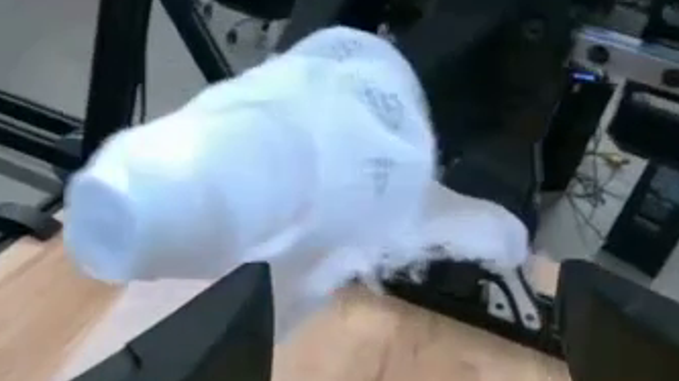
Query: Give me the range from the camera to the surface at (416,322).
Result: 0.599 metres
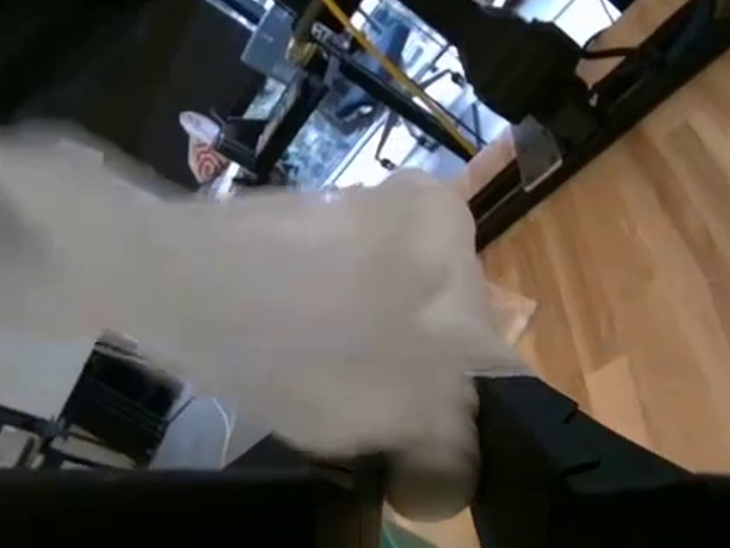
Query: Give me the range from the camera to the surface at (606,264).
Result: 0.483 metres
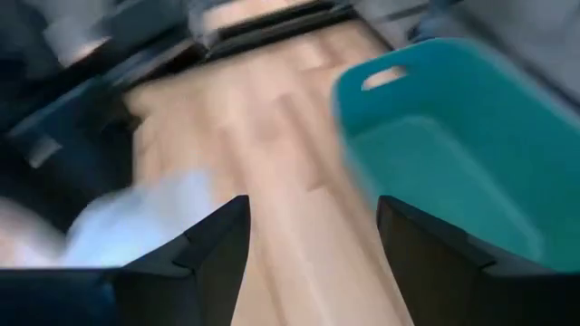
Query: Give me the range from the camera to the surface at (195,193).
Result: 0.413 metres
